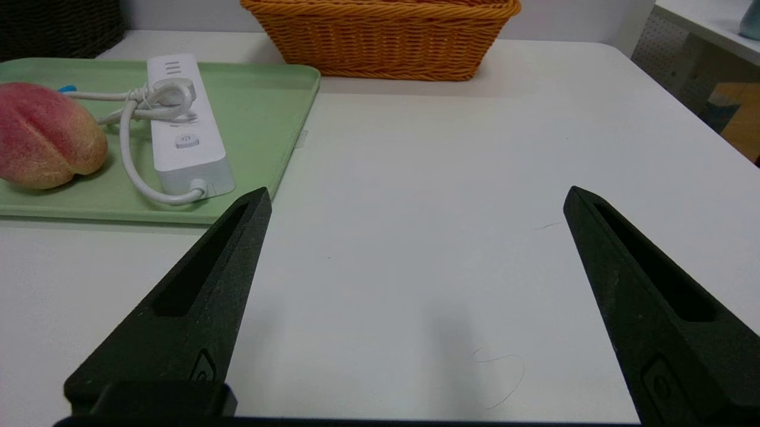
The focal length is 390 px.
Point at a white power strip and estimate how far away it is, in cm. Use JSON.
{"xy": [188, 147], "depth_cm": 28.0}
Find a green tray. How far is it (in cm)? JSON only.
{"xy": [259, 93], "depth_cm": 41.5}
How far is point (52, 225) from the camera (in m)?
0.27
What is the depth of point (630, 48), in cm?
57.1
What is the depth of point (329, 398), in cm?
18.2
